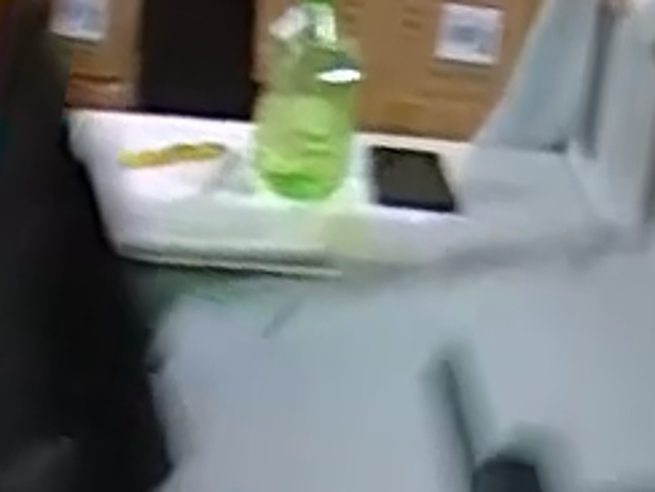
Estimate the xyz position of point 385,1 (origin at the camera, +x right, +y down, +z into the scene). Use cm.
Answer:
(9.5, -40.5, 263.9)

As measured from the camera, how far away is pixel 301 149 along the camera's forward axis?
1.37m

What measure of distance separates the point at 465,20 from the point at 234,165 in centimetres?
127.3

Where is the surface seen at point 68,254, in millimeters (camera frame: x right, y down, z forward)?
(-58, 2, 365)

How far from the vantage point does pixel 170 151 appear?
145.4cm

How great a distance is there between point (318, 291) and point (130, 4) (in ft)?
7.40

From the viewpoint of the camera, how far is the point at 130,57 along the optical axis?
107.99 inches

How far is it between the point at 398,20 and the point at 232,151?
3.985 feet

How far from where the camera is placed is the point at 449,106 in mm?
2751

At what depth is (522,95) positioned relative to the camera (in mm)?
1732

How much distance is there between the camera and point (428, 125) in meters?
2.72

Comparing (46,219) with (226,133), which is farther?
(226,133)

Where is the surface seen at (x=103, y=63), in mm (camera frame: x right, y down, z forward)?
(-371, -304, 2681)

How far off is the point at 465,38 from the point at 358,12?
8.123 feet

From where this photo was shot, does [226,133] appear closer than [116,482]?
No

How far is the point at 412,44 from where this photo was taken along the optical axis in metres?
2.67

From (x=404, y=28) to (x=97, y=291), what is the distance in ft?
7.59

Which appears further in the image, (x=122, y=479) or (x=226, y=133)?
(x=226, y=133)

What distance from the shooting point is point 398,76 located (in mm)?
2690

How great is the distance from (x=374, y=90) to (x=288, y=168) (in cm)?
135.1

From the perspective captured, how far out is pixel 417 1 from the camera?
2608mm
